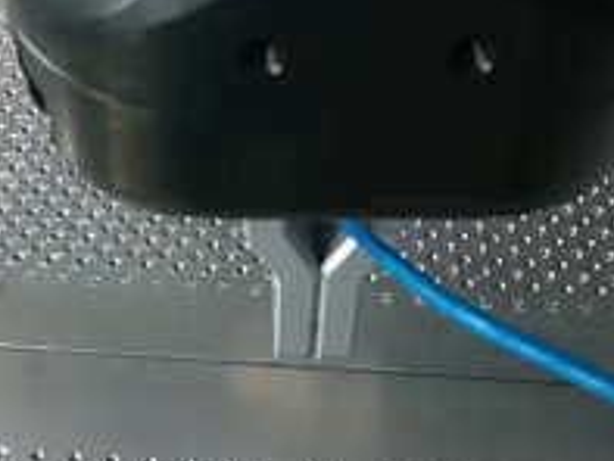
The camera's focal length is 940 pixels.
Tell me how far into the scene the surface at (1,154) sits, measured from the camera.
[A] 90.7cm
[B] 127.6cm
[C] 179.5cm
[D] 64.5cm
[D]
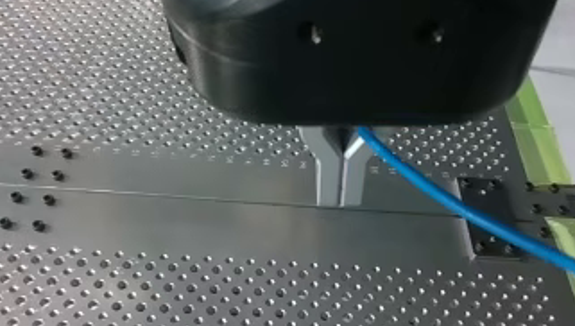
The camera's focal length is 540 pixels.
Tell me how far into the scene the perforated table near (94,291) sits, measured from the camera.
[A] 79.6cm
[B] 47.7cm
[B]
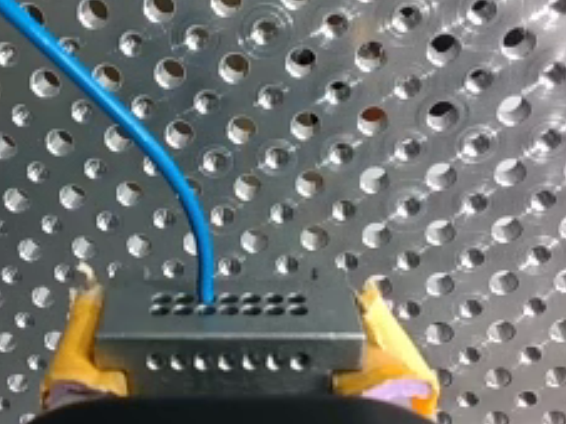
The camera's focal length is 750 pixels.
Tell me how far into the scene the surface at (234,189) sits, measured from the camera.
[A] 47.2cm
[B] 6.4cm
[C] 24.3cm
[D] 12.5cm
[C]
